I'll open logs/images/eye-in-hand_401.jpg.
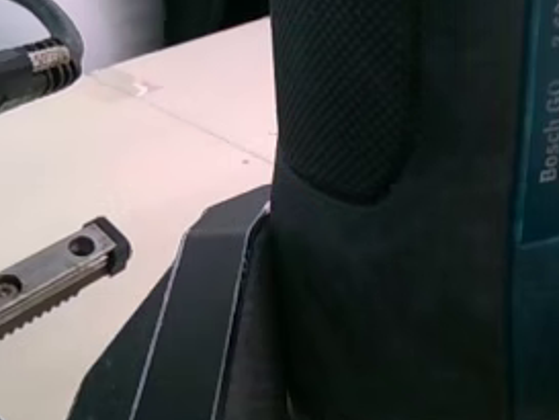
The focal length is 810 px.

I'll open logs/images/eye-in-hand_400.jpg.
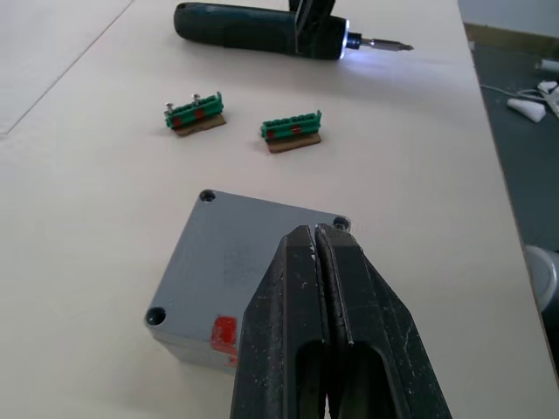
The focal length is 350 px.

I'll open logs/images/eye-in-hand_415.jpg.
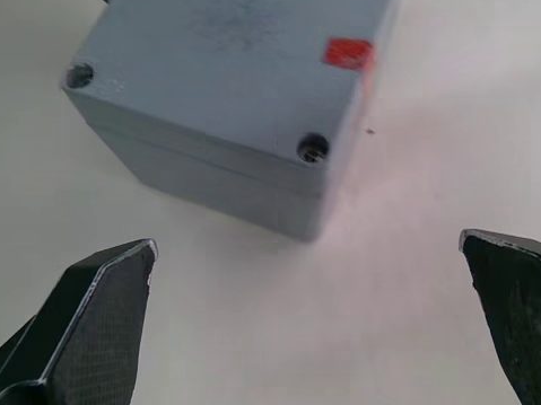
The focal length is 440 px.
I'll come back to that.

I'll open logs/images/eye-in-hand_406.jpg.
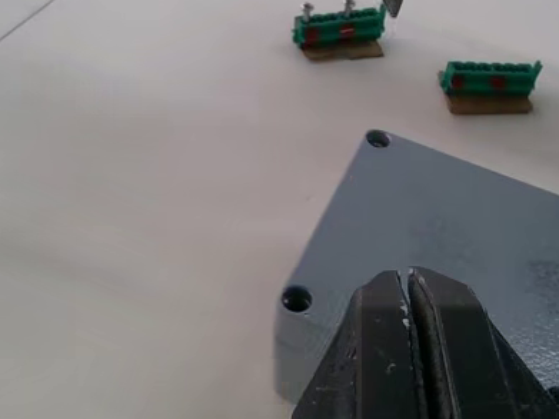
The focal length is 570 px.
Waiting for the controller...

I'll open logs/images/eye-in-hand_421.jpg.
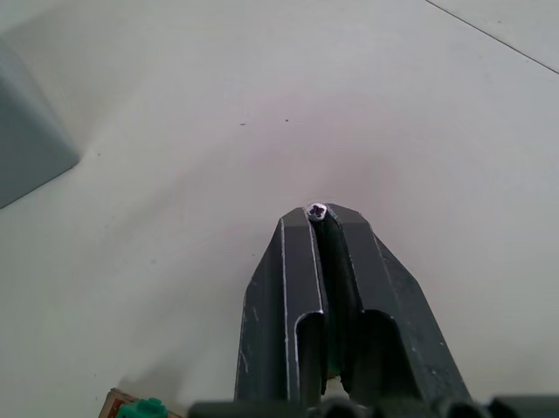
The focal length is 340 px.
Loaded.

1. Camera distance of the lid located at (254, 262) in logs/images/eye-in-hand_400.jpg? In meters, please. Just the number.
0.135
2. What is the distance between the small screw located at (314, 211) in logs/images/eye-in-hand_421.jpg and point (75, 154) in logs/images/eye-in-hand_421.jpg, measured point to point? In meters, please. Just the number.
0.106
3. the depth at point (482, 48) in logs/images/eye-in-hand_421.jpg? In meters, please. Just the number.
0.159
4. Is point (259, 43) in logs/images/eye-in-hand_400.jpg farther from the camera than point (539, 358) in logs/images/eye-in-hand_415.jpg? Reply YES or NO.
YES
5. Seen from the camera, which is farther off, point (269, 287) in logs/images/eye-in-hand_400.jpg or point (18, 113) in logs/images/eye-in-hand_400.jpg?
point (18, 113) in logs/images/eye-in-hand_400.jpg
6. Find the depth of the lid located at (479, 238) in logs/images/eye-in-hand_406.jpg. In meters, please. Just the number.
0.140
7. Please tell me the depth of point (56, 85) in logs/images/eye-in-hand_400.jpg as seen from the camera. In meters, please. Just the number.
0.271
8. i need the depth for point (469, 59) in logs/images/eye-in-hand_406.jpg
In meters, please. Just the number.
0.266
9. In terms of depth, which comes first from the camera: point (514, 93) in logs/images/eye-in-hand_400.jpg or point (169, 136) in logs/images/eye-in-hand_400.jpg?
point (169, 136) in logs/images/eye-in-hand_400.jpg
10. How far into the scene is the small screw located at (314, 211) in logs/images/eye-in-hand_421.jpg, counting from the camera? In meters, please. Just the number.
0.086
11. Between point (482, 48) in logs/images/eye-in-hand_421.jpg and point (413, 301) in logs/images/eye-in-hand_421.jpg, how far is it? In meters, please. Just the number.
0.152
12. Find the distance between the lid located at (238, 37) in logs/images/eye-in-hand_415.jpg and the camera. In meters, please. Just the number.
0.117
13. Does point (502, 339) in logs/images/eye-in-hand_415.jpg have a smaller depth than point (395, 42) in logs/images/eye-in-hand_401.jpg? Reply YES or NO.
NO
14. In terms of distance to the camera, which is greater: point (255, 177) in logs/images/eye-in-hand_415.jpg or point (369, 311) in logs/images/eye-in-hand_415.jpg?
point (369, 311) in logs/images/eye-in-hand_415.jpg
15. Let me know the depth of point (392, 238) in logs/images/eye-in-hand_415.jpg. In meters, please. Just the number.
0.157
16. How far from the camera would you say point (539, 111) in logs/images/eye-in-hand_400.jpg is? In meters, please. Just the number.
1.211
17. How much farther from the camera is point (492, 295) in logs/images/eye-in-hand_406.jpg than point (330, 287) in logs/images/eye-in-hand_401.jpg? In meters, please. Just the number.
0.053
